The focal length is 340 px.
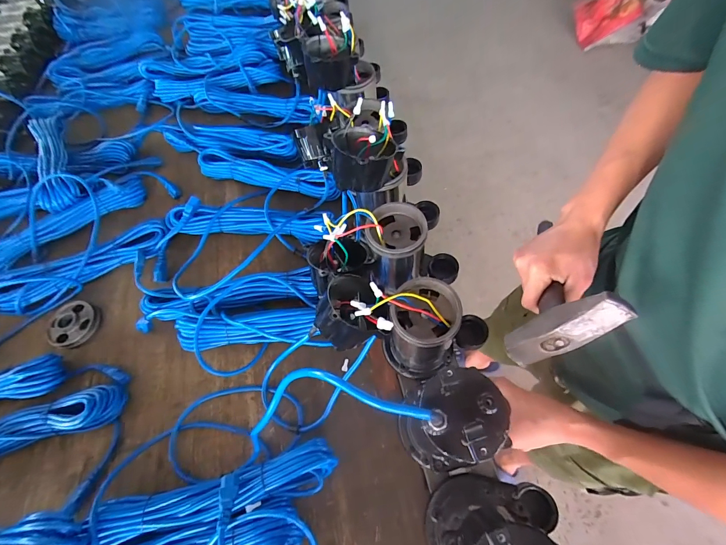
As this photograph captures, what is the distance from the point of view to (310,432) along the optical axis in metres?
0.531

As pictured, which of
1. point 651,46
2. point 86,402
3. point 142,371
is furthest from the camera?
point 142,371

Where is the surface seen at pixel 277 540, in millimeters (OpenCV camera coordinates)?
(-112, 351, 440)

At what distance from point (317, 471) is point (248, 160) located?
63.8cm

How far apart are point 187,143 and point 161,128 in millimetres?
93

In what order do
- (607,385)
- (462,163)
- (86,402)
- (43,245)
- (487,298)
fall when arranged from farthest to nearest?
(462,163)
(487,298)
(43,245)
(86,402)
(607,385)

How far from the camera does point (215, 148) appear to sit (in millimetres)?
798

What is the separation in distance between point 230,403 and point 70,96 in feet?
3.417

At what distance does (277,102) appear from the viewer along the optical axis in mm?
874

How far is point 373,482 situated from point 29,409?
0.579 meters

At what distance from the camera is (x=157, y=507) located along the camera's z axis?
0.467 m

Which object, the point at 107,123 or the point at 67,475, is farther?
the point at 107,123

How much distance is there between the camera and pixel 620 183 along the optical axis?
390 millimetres

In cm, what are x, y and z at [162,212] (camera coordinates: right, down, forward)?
(-48.0, -14.3, 80.5)

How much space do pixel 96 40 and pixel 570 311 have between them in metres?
1.575

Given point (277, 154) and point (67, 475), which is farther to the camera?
point (277, 154)

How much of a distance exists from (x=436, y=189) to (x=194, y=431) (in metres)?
1.645

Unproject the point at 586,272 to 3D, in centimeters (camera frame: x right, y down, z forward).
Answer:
(25.2, 0.0, 37.9)

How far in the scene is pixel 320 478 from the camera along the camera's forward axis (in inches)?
18.83

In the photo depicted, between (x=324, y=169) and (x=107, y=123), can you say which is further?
(x=107, y=123)

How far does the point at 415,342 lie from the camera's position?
41.4 cm

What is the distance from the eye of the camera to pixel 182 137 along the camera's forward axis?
822mm

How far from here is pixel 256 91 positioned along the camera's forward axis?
0.966 m
